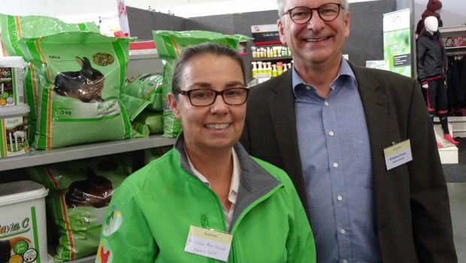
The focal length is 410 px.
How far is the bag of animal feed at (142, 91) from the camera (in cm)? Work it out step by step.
Edge pixels: (123, 91), (162, 91)
Real span ≈ 19.0 cm
Span in the image = 162 − 123 = 39 px
Distance = focal length × real span ÷ span in the image = 410 × 19.0 ÷ 39 = 199.7 cm
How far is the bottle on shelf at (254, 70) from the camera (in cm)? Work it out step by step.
Edge pixels: (254, 61), (254, 77)
Real span ≈ 28.5 cm
Span in the image = 77 − 61 = 16 px
Distance = focal length × real span ÷ span in the image = 410 × 28.5 ÷ 16 = 730.3 cm
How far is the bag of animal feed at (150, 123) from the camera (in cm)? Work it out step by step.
Edge pixels: (131, 122), (163, 122)
Real span ≈ 14.8 cm
Span in the image = 163 − 131 = 32 px
Distance = focal length × real span ÷ span in the image = 410 × 14.8 ÷ 32 = 189.6 cm
